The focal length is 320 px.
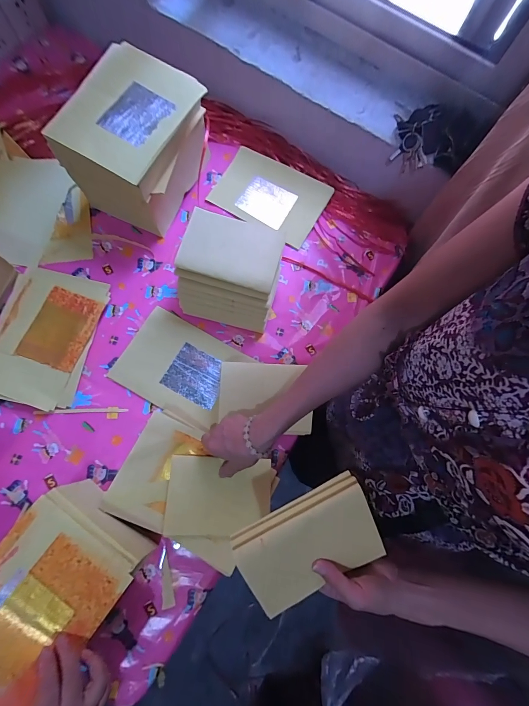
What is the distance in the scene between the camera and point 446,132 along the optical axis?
568mm

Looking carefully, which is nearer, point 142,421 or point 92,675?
point 92,675

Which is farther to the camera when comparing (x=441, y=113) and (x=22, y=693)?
(x=441, y=113)

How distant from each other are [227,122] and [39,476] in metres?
0.81

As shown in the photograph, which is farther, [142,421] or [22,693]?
[142,421]

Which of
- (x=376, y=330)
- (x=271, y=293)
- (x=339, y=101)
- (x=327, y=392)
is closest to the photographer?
(x=376, y=330)

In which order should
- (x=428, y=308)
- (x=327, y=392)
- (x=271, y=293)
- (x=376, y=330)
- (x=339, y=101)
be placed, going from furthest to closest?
1. (x=339, y=101)
2. (x=271, y=293)
3. (x=327, y=392)
4. (x=376, y=330)
5. (x=428, y=308)

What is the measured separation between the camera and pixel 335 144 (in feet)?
2.15

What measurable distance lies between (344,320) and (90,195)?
0.55 meters

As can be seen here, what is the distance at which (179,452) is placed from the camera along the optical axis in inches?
20.80

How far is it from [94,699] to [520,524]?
47.1cm

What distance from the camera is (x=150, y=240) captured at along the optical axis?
66.1 centimetres

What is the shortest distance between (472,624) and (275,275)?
19.68 inches

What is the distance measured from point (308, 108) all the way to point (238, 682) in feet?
5.46

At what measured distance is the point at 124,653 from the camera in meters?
0.47

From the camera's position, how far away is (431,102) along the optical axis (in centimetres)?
56.5

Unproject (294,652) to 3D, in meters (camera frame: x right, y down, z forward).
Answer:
(0.107, 1.055, 1.128)

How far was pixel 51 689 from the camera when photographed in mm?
346

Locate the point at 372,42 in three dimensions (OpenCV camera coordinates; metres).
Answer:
(0.195, -0.562, 0.578)

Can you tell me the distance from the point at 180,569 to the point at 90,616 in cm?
14.1

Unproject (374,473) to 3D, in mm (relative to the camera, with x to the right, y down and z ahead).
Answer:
(154, 168, 447)

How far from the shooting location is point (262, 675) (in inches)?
42.82

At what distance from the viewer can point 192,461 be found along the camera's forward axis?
0.53 m
